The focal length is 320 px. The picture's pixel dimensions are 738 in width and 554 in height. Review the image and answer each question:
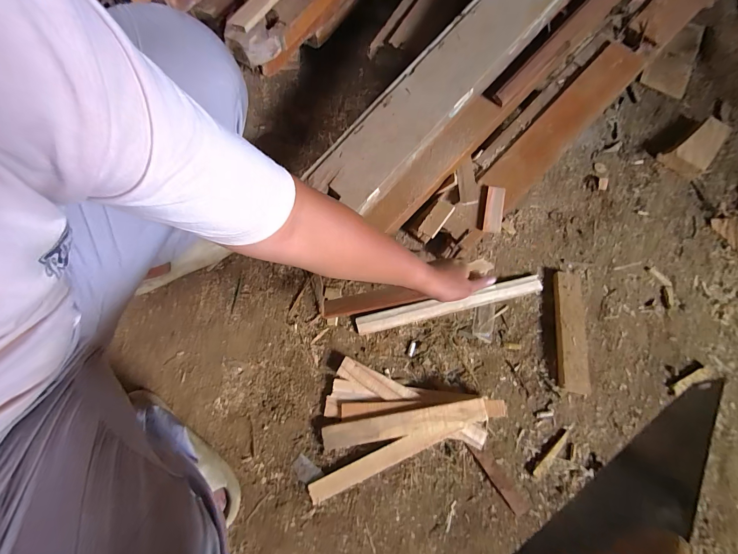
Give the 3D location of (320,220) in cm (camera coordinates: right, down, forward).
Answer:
(-5.1, -6.1, 34.1)

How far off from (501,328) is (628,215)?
43.9cm

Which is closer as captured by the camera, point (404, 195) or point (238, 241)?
point (238, 241)

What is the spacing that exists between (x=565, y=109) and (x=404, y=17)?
404 millimetres

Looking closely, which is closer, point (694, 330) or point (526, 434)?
point (526, 434)

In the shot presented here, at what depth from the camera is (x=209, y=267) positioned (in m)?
0.698

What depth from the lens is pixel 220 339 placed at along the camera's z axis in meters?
0.646

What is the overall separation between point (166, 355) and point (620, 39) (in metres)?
1.171

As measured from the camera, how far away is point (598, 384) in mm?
629

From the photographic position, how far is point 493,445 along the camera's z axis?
586mm

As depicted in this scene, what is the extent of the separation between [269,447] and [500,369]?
18.33 inches

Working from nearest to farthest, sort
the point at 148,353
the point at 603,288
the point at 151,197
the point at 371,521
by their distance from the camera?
1. the point at 151,197
2. the point at 371,521
3. the point at 148,353
4. the point at 603,288

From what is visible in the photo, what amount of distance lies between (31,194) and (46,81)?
7.9 cm

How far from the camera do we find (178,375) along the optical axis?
0.618 metres

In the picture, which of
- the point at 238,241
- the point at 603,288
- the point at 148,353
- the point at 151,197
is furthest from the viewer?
the point at 603,288

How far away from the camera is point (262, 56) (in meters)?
0.690

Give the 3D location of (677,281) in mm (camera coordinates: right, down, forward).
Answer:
(691, 11, 715)

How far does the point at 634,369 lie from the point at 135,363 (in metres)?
0.994

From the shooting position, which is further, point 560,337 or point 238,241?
point 560,337

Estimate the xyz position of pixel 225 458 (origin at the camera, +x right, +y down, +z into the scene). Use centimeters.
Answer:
(-25.6, 32.4, 56.9)

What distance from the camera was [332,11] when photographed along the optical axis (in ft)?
2.663

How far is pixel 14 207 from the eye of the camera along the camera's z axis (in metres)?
0.190

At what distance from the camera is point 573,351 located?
632mm
